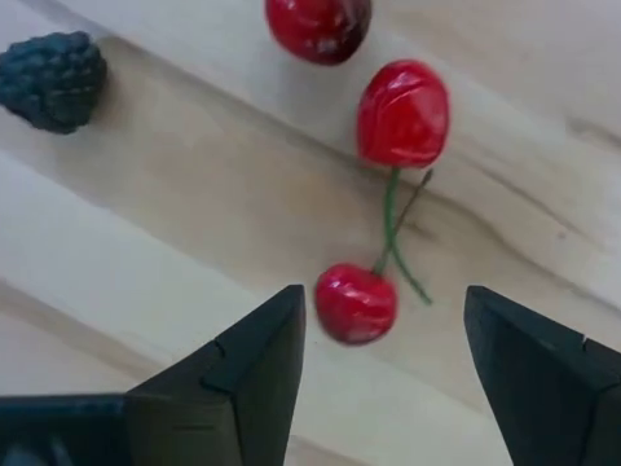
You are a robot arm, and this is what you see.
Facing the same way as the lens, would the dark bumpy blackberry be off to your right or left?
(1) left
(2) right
1
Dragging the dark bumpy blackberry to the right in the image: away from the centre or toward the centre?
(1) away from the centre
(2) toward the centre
2
